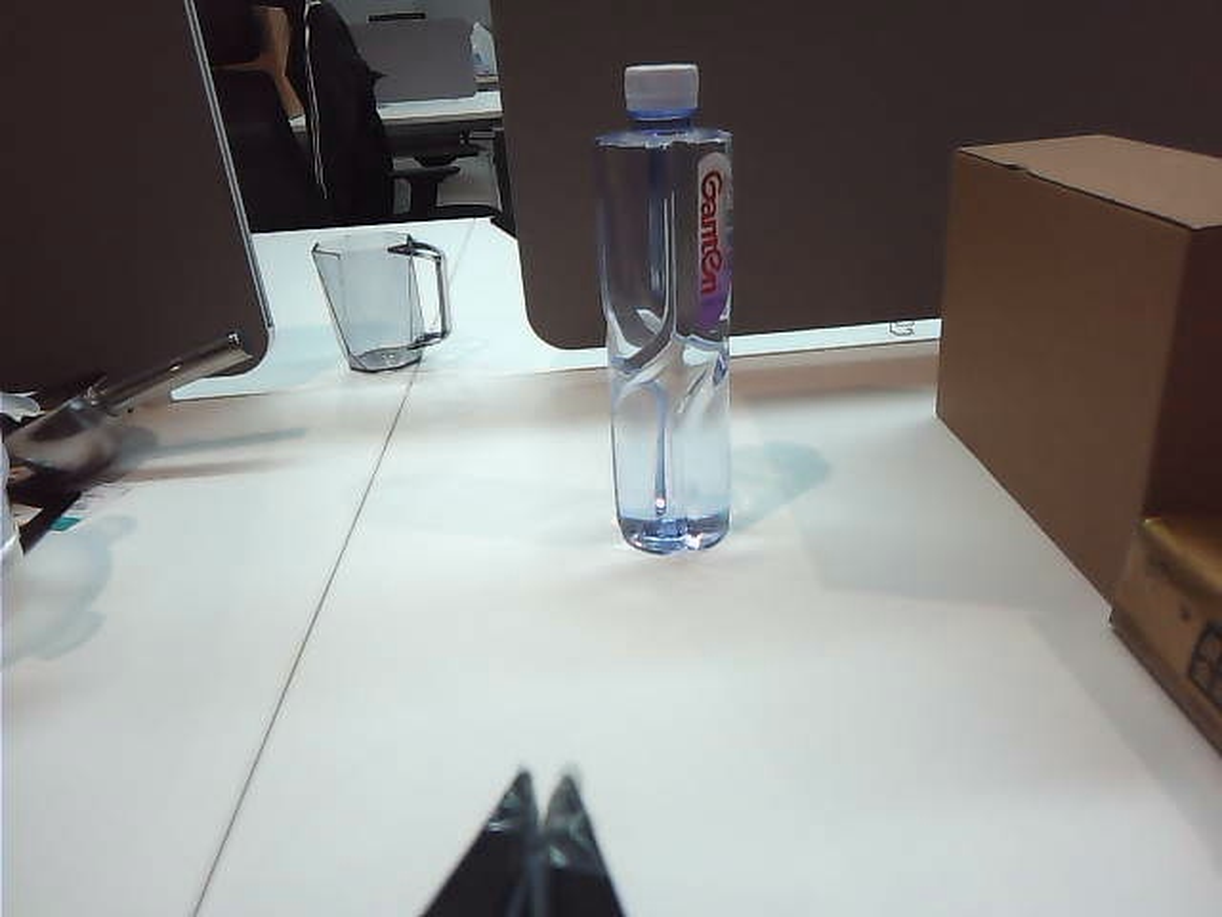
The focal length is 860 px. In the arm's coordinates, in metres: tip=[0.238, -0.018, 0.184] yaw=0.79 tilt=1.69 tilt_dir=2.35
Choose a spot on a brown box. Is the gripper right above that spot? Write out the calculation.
Brown box: at (1079, 377)
Spot straight below the gripper: below the picture
Error right in the picture ≈ 0.209 m
Error up in the picture ≈ 0.314 m
Picture right, in the arm's axes = (cos(yaw), sin(yaw)) = (cos(0.79), sin(0.79)) = (0.704, 0.710)
Picture up, in the arm's axes = (-sin(yaw), cos(yaw)) = (-0.710, 0.704)
Move = error right · picture right + error up · picture up = 0.209 · (0.704, 0.710) + 0.314 · (-0.710, 0.704) = (-0.076, 0.369) m
Target = tip + move = (0.238, -0.018) + (-0.076, 0.369) = (0.162, 0.351) m
Length of the move = √((-0.076)² + 0.369²) = 0.377 m
Lined up (within 0.02 m)? 0.377 ≥ 0.02, so no
